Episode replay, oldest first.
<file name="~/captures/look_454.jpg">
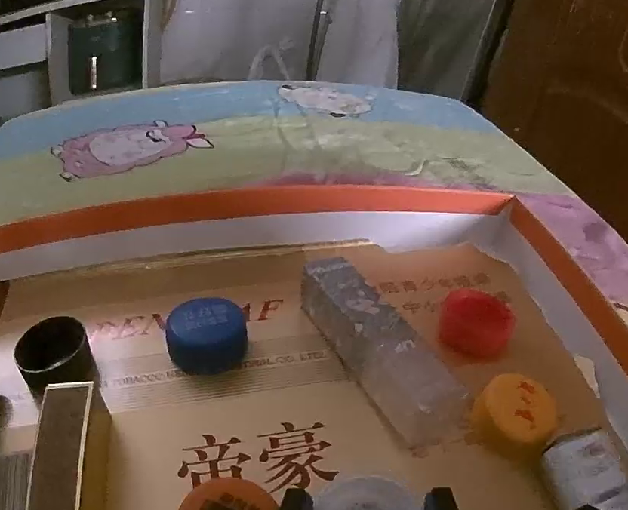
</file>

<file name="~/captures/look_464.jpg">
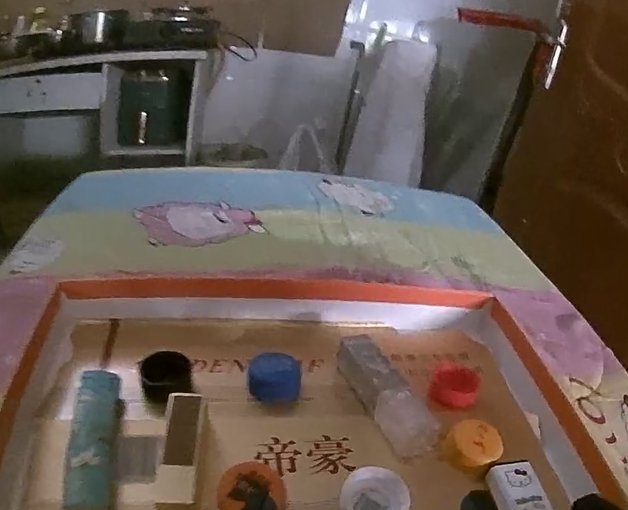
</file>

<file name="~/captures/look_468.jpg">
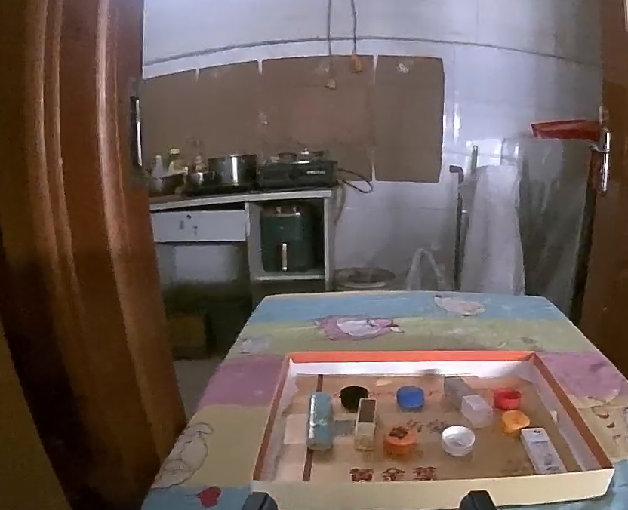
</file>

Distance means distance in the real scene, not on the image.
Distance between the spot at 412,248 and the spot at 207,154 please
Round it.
117 cm.

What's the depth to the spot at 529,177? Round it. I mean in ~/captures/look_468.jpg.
209 cm.

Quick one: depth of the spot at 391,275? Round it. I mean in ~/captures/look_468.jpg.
226 cm.

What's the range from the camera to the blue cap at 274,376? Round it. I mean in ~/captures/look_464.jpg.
24 cm.

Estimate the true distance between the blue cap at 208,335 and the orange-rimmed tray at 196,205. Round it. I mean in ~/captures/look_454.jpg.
7 cm.

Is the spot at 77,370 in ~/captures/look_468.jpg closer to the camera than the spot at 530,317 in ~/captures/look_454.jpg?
No.

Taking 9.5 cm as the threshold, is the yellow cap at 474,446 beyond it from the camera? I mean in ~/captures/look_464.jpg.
Yes.

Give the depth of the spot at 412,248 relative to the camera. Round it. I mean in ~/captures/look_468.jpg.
233 cm.

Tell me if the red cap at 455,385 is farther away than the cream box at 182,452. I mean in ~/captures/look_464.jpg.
Yes.

